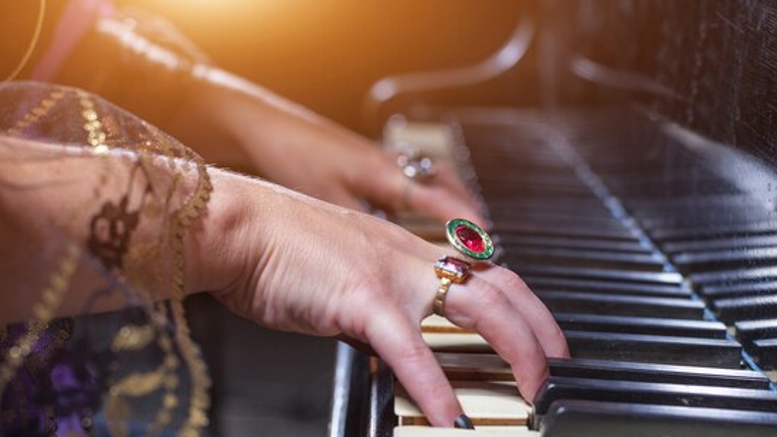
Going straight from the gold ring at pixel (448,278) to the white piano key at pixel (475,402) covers 4.5 cm.
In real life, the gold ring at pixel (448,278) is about 2.1 cm long.
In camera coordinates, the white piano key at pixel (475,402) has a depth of 54.0 cm.
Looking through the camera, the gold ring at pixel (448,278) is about 53.8 cm away.
